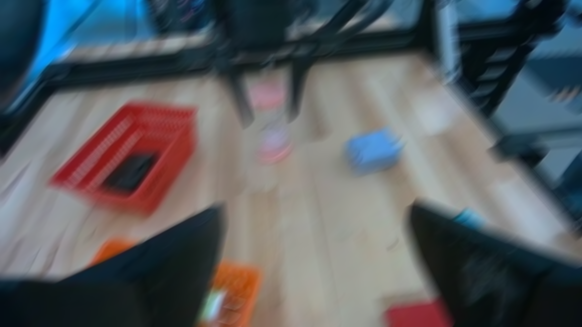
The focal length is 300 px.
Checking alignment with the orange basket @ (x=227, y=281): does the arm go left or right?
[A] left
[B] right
A
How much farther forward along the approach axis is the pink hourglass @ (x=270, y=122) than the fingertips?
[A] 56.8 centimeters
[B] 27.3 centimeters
B
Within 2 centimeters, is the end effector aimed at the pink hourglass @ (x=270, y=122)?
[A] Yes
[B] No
B
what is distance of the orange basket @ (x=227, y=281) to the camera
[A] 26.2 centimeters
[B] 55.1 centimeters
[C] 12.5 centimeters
A
